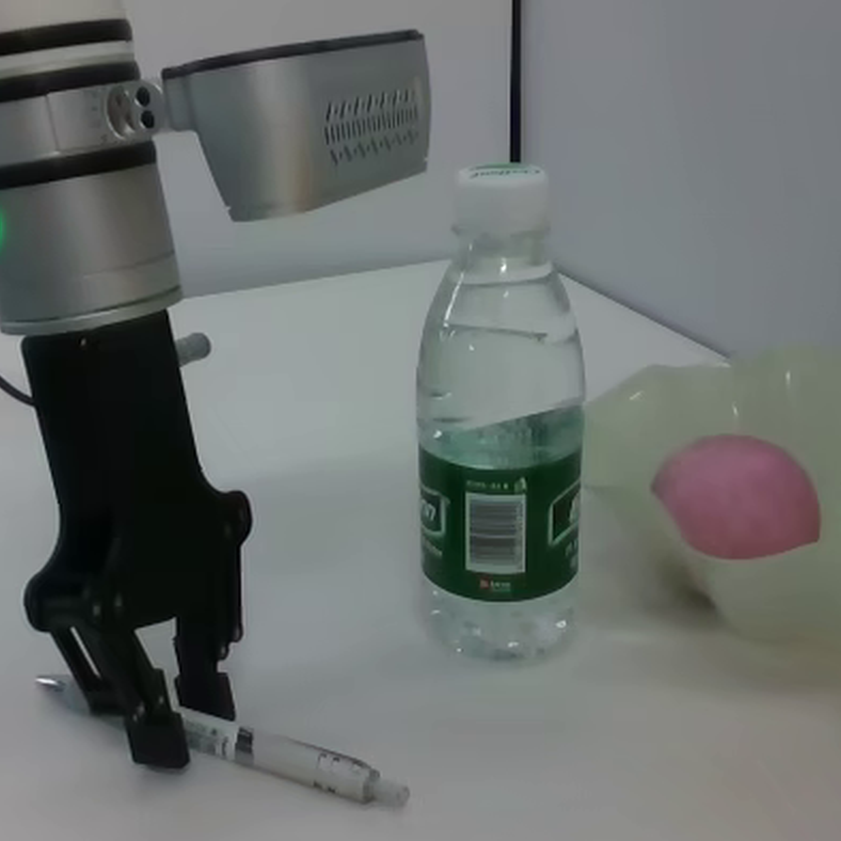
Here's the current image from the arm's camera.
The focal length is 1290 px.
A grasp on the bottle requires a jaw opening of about 2 in.
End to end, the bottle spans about 7 in.
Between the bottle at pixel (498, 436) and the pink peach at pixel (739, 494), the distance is 4 in.
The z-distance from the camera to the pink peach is 19 in.
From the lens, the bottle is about 18 in away.
